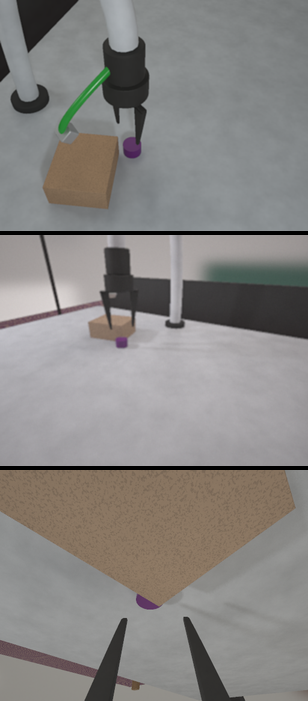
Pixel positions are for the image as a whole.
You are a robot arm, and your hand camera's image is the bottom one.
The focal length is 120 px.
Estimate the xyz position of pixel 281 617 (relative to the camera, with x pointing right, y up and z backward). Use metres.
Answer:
(0.259, -0.064, -0.236)

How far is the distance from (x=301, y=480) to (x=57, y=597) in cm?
33.4

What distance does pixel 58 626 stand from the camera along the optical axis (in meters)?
0.254

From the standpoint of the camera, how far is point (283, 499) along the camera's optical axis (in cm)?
6.5

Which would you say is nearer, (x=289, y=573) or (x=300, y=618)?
(x=289, y=573)

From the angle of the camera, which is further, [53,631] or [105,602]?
[53,631]

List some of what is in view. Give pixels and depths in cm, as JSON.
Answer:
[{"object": "box", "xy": [147, 519], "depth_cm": 7.0}]

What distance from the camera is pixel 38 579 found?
174 mm

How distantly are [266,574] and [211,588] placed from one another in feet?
0.256

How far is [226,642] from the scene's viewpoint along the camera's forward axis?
1.001 ft

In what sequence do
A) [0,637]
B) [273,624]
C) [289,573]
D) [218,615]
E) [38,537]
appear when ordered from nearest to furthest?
[38,537], [289,573], [218,615], [273,624], [0,637]

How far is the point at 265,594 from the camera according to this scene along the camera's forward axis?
0.195m

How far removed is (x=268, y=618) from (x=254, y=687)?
735mm

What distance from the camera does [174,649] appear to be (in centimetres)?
32.9

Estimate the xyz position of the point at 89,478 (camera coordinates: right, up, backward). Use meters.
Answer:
(-0.033, 0.054, -0.059)

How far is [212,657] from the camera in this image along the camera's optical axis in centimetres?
37.0

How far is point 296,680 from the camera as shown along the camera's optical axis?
556 mm

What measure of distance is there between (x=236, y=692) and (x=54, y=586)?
113.5 centimetres
